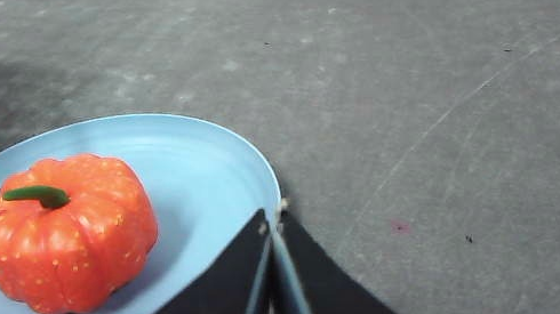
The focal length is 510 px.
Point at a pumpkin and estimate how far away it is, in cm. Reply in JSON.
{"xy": [70, 231], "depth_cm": 23.0}
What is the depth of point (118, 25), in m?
0.571
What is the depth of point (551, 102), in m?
0.392
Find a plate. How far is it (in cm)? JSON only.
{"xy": [205, 164], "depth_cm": 34.2}
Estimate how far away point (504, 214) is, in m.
0.298
